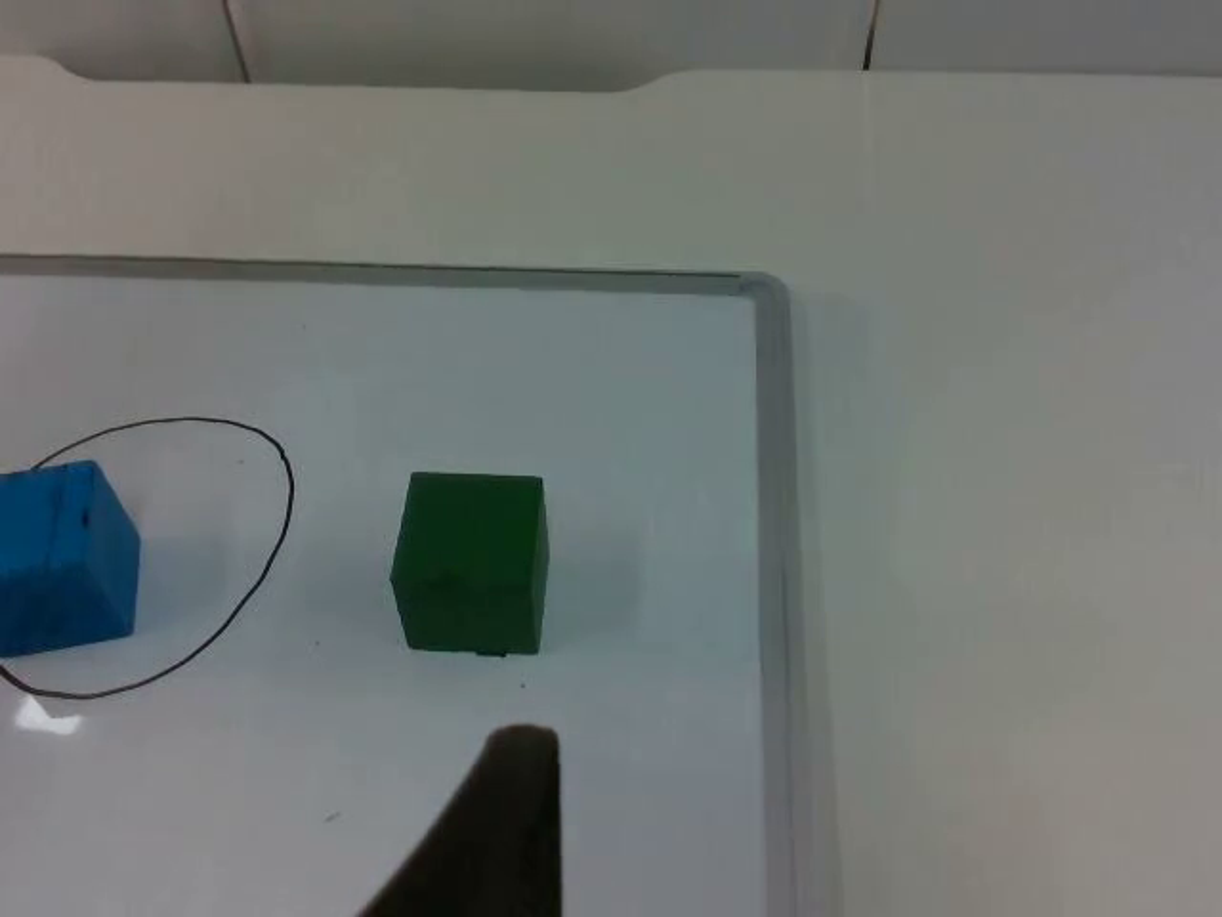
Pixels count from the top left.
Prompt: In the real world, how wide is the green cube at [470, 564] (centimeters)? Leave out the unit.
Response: 5.5

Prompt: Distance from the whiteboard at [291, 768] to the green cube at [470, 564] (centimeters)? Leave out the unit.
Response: 9.6

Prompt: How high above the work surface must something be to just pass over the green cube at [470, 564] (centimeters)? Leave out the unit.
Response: 5.3

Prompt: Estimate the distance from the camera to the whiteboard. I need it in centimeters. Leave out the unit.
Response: 41.1

